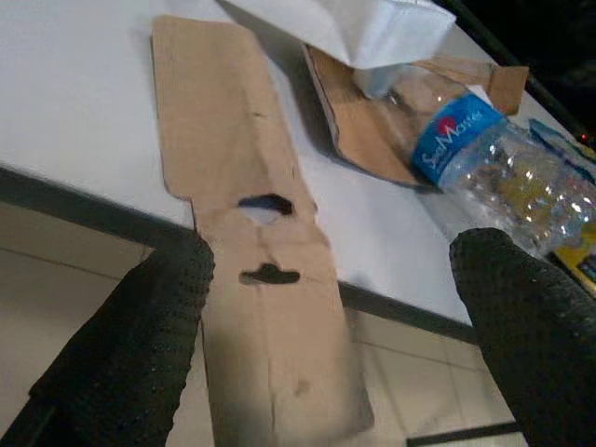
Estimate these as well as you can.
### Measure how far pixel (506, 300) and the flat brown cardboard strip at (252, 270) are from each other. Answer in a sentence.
As the crow flies, pixel (506, 300) to the flat brown cardboard strip at (252, 270) is 6.9cm.

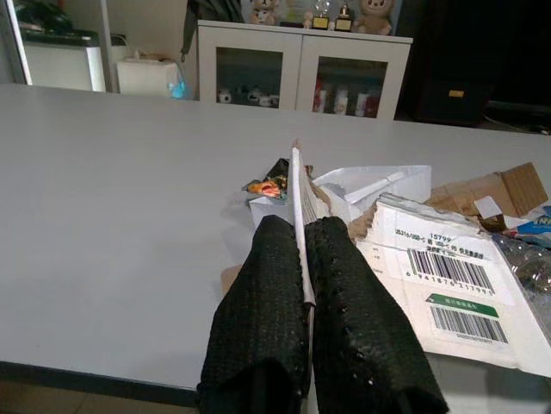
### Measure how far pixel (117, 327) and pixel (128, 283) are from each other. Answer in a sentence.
As the crow flies, pixel (117, 327) to pixel (128, 283) is 3.8cm.

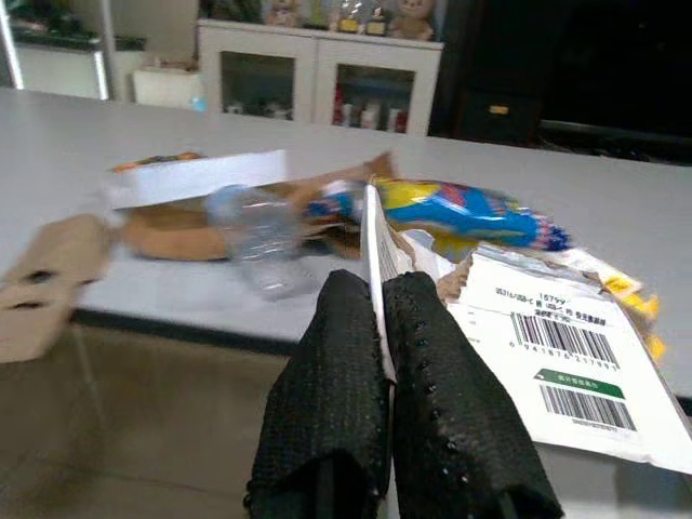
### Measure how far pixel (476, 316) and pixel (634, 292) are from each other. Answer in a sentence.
As the crow flies, pixel (476, 316) to pixel (634, 292) is 22.5cm.

